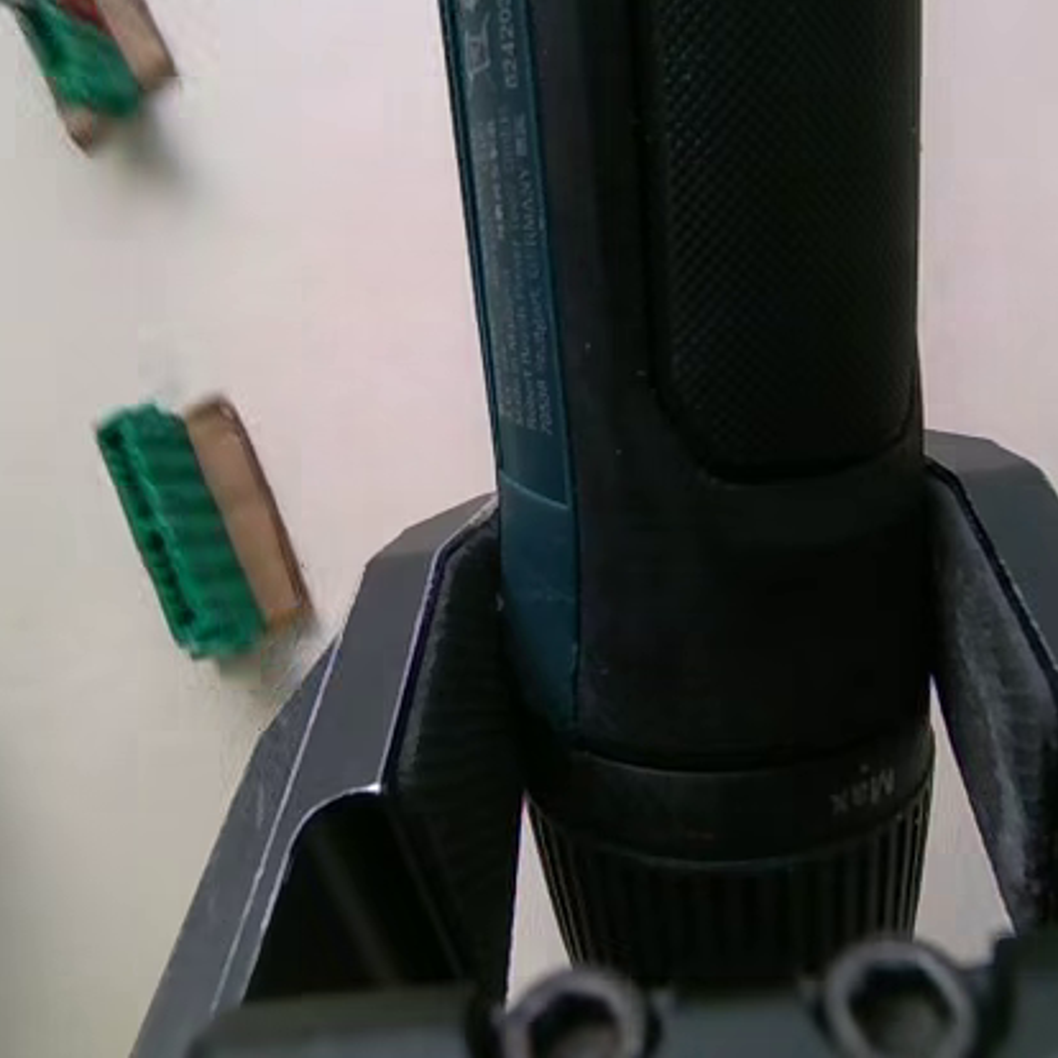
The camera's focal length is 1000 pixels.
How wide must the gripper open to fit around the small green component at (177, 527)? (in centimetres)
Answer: 1.6 cm
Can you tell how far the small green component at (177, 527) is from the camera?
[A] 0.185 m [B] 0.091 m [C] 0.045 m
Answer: A
